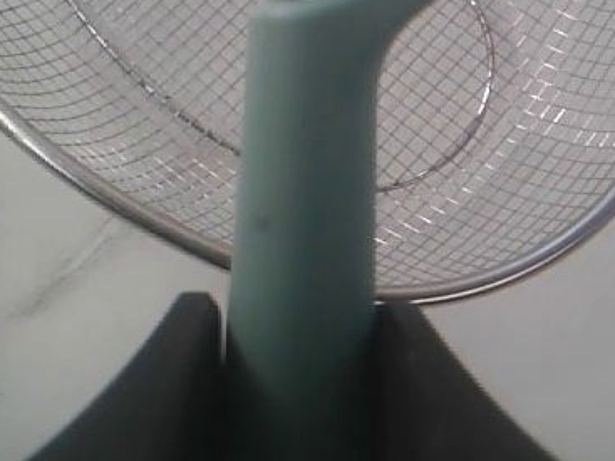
The scene depth at the peeler located at (319,163) is 10.3cm.
The scene depth at the point at (15,186) is 29.9cm.
The scene depth at the point at (583,165) is 25.7cm.
The scene depth at the point at (366,314) is 10.9cm.
The scene depth at the point at (510,322) is 29.2cm.
The scene depth at the point at (42,435) is 28.6cm.
The estimated depth of the point at (235,103) from the camera is 30.2cm.
The z-distance from the camera to the point at (143,321) is 29.2cm.
